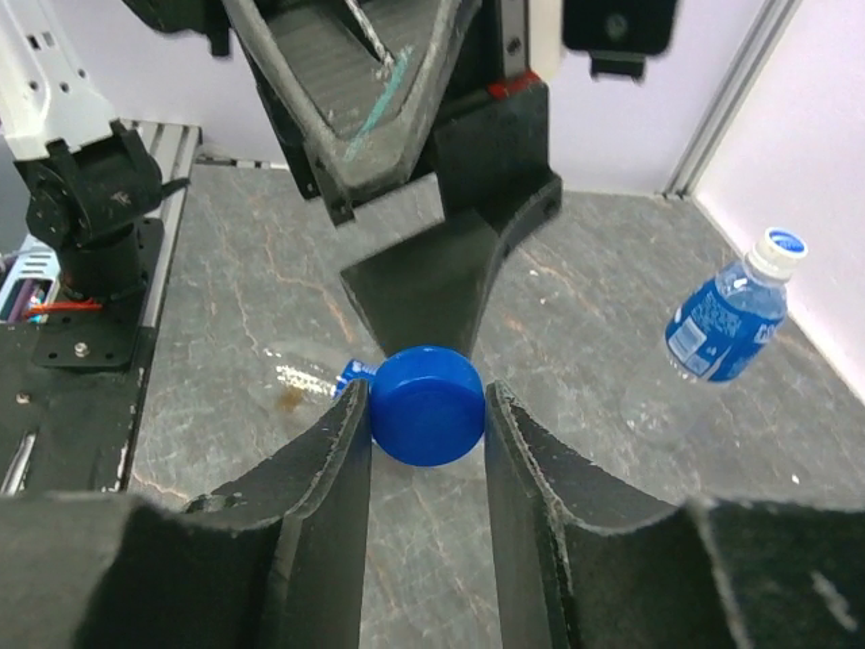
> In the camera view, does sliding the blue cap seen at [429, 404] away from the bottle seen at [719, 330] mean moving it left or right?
left
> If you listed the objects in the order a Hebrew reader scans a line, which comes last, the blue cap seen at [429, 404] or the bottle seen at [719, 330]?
the blue cap
